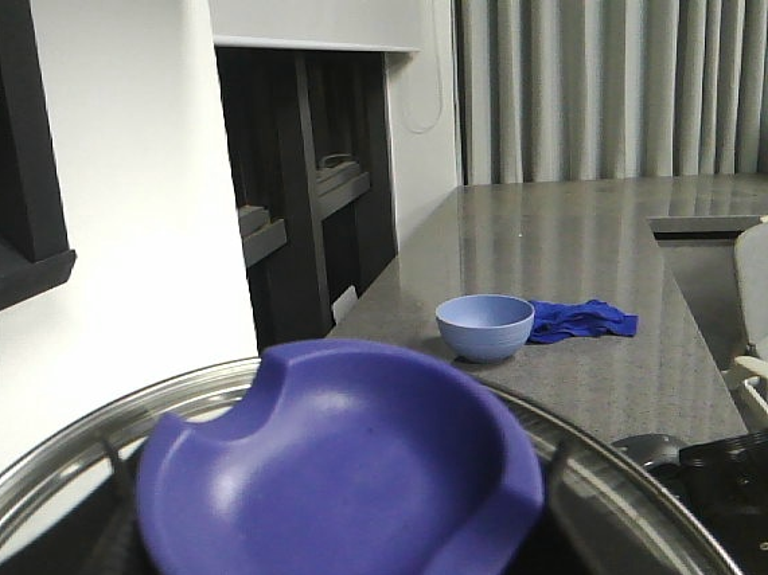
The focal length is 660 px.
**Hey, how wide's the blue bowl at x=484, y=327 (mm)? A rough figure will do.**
The physical width of the blue bowl at x=484, y=327 comes out to 134 mm.

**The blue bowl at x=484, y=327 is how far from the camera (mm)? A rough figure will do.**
The blue bowl at x=484, y=327 sits 1030 mm from the camera.

